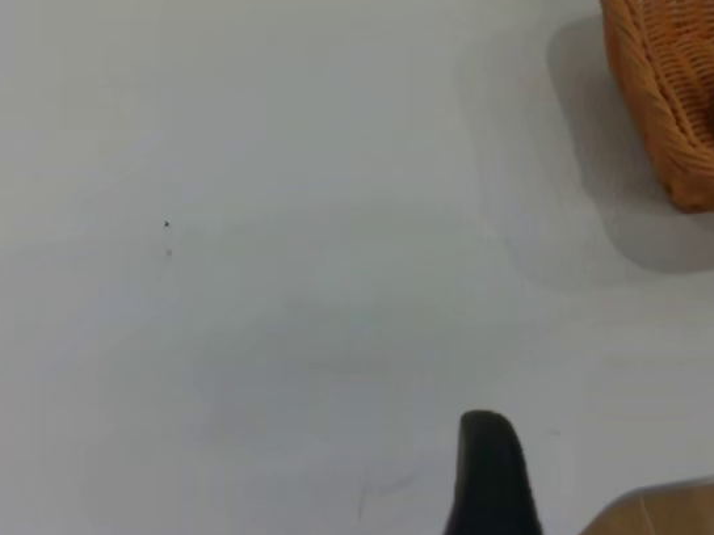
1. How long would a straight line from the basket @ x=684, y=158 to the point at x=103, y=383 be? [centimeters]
33.2 centimeters
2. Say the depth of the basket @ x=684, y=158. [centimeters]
40.5 centimeters
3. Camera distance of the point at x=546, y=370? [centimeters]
44.3 centimeters
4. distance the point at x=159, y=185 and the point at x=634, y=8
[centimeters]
29.9 centimeters
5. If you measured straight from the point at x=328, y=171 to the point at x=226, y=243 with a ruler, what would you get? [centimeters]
8.1 centimeters
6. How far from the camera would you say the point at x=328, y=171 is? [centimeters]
51.5 centimeters
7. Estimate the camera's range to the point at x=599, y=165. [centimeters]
50.9 centimeters
